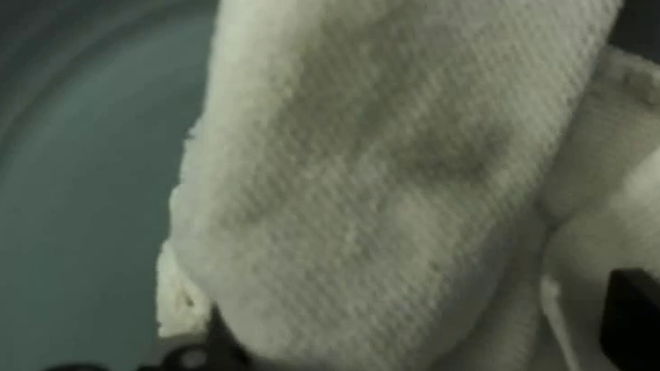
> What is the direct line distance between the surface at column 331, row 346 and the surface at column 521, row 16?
0.073m.
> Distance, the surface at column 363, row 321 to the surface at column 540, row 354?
0.061m.
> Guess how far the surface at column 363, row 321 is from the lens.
0.128m.
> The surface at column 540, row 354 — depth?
0.166m.
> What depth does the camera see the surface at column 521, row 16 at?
0.130m.
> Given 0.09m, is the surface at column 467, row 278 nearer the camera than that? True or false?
False.
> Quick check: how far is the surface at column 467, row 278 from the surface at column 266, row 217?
0.044m.
